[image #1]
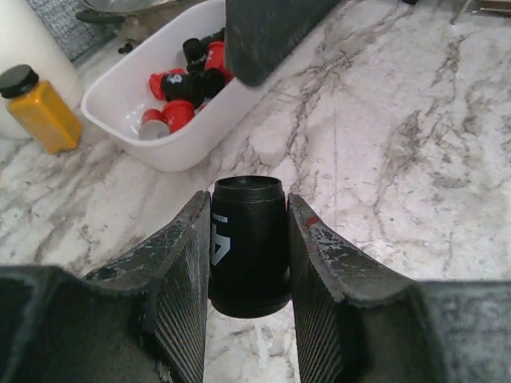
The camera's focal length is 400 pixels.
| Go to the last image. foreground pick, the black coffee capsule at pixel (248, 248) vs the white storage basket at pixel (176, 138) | The black coffee capsule |
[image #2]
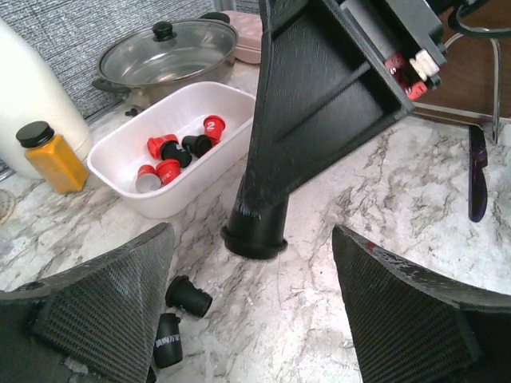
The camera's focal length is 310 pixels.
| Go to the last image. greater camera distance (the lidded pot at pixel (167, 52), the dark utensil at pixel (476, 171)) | The lidded pot |
